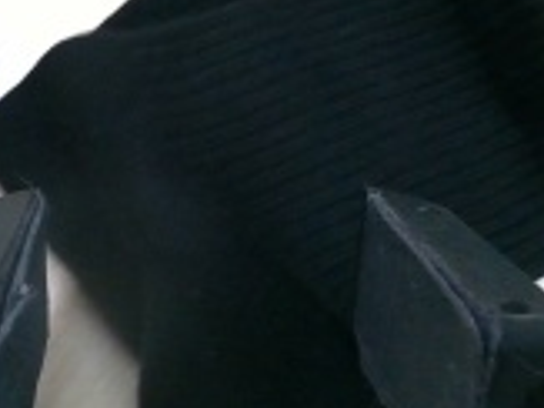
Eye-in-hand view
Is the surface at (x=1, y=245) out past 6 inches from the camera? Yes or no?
no
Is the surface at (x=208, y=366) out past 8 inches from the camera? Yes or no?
no
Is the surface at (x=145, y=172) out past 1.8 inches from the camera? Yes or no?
yes
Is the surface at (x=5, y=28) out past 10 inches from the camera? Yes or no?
no
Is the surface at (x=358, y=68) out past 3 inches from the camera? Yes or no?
yes
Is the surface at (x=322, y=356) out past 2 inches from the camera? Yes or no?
yes
